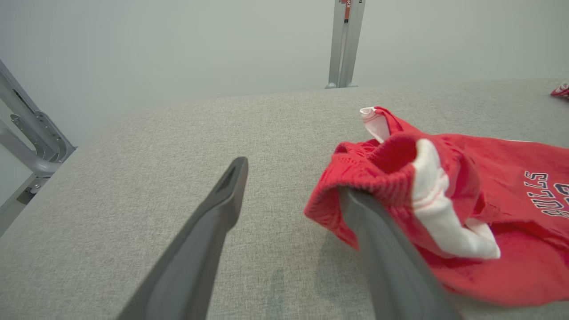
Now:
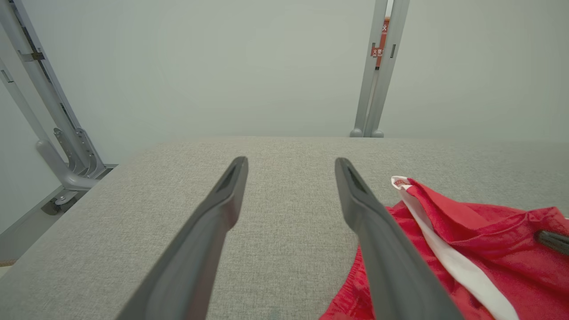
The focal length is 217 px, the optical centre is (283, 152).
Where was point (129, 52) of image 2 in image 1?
[76, 19]
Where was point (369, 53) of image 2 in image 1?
[337, 3]
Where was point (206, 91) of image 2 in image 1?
[168, 56]
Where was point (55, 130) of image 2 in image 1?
[12, 116]
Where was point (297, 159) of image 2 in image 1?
[268, 114]
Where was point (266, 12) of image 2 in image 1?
out of view
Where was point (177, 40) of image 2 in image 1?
[127, 0]
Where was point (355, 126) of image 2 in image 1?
[330, 80]
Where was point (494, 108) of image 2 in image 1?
[463, 51]
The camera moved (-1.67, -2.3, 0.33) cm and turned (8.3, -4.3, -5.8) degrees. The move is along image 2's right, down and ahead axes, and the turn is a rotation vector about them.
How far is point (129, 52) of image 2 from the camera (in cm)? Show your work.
Match in image 1: (76, 19)
Lens distortion: too large to triangulate
Depth ≈ 62.4 cm
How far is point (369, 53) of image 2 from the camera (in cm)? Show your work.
Match in image 1: (337, 3)
Lens distortion: small
With the camera's turn undone = (337, 3) rotated by (-8.3, 4.3, 5.8) degrees = (362, 49)
Parallax in x = 362 - 369 = -7 px, too small to triangulate
Depth ≈ 60.0 cm
